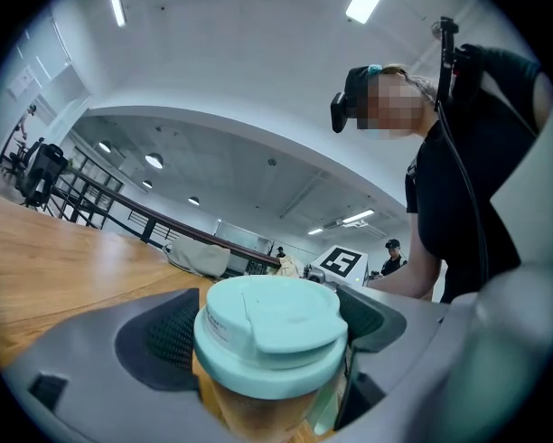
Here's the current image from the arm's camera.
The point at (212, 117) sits 119.2 centimetres from the camera.
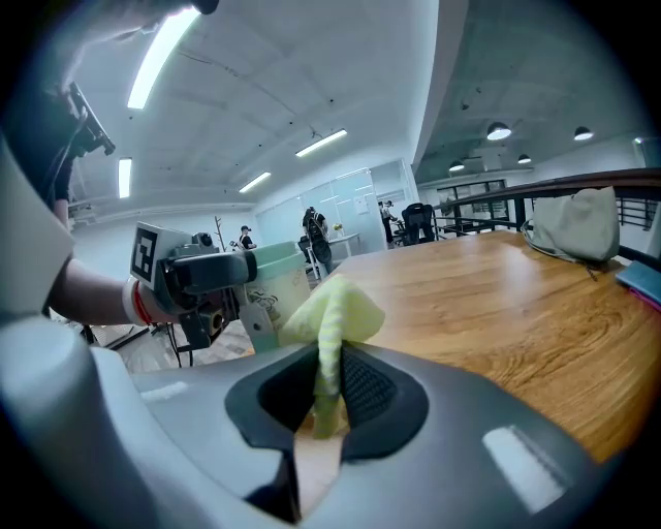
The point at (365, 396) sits 6.7 centimetres from the camera.
